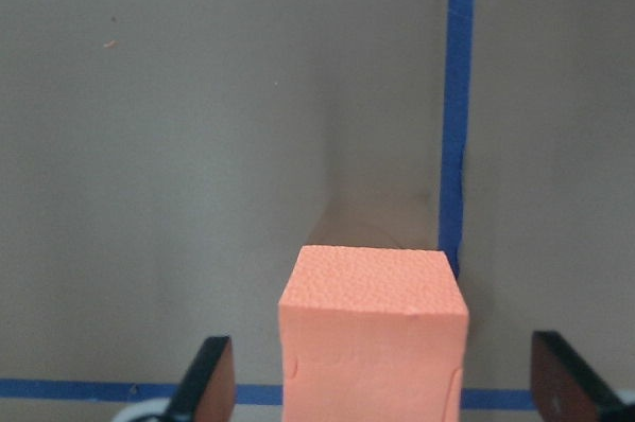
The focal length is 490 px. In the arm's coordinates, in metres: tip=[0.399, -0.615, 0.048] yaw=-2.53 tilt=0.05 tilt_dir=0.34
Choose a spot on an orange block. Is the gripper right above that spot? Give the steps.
Orange block: pixel (374, 318)
Going straight down, the gripper lands at: (378, 346)
Gap right in the picture ≈ -0.002 m
Gap up in the picture ≈ 0.013 m
Picture right, in the arm's axes = (cos(yaw), sin(yaw)) = (cos(-2.53), sin(-2.53)) = (-0.819, -0.574)
Picture up, in the arm's axes = (-sin(yaw), cos(yaw)) = (0.574, -0.819)
Move = gap right · picture right + gap up · picture up = -0.002 · (-0.819, -0.574) + 0.013 · (0.574, -0.819) = (0.009, -0.009) m
New position = tip + move = (0.399, -0.615) + (0.009, -0.009) = (0.408, -0.624) m
Distance to move = √(0.009² + (-0.009)²) = 0.013 m
Lined up (within 0.02 m)? 0.013 < 0.02, so yes
